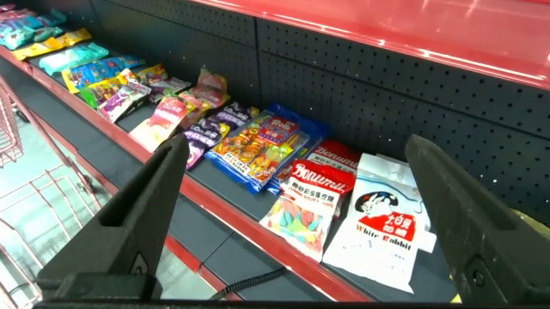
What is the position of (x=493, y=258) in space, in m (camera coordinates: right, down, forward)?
(0.056, 0.027, 0.073)

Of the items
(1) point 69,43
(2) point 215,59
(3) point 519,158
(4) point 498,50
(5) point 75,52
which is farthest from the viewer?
(1) point 69,43

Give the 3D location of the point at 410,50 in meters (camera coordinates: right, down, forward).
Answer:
(0.080, -0.062, 0.166)

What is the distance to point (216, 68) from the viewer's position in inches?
32.58

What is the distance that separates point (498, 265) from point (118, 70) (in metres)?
1.11

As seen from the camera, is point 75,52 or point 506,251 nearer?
point 506,251

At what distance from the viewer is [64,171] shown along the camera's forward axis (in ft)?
4.31

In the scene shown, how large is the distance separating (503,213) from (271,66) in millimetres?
660

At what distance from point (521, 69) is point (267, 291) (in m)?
0.83

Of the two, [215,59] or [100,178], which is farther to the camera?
[100,178]

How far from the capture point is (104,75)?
0.92 meters

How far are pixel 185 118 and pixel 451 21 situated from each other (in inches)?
25.68

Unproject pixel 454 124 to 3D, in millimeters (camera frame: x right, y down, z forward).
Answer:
(320, -55, 505)

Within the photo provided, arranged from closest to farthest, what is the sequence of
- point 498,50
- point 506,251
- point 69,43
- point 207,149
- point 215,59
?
1. point 506,251
2. point 498,50
3. point 207,149
4. point 215,59
5. point 69,43

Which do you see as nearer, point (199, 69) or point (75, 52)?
point (199, 69)

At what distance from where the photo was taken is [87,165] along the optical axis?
4.092 ft

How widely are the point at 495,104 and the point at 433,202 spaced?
458mm

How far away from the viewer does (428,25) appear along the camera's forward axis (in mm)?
157

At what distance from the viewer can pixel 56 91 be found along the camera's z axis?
37.02 inches

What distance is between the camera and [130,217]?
0.270ft

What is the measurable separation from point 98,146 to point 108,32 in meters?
0.50

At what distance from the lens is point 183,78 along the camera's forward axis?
3.166 ft

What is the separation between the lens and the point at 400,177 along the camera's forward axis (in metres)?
0.52
